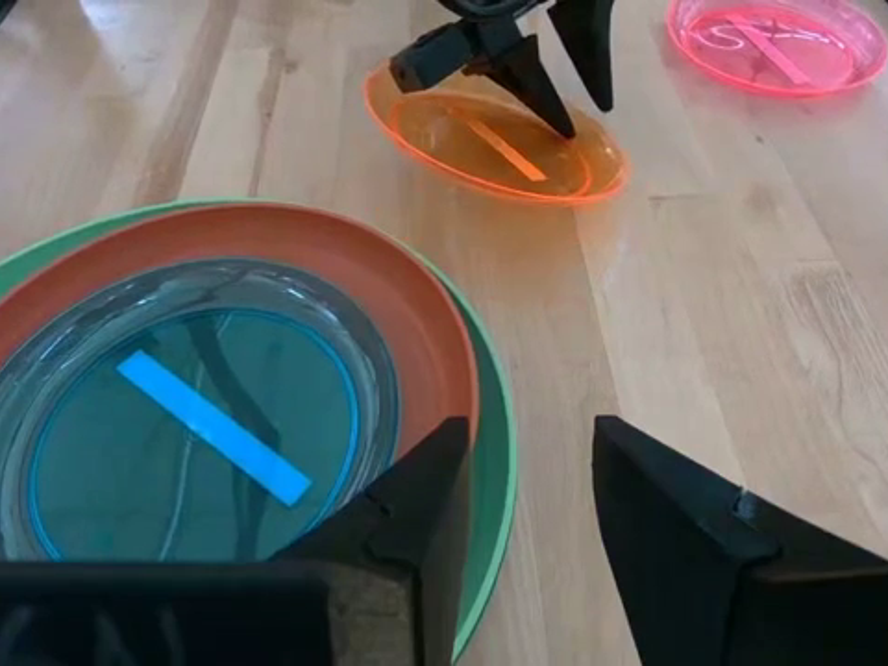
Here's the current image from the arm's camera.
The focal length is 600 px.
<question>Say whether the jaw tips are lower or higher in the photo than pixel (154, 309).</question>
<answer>Lower</answer>
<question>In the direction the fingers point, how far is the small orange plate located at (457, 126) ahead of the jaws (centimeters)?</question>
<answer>30.6 centimeters</answer>
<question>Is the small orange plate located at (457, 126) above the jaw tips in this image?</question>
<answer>Yes</answer>
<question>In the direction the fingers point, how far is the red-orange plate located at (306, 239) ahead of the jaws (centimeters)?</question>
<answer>16.5 centimeters</answer>
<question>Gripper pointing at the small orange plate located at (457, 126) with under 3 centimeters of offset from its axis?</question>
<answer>No</answer>
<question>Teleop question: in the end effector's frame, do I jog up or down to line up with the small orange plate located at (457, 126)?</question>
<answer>Up</answer>
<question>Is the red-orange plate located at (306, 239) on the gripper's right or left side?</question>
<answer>Left</answer>
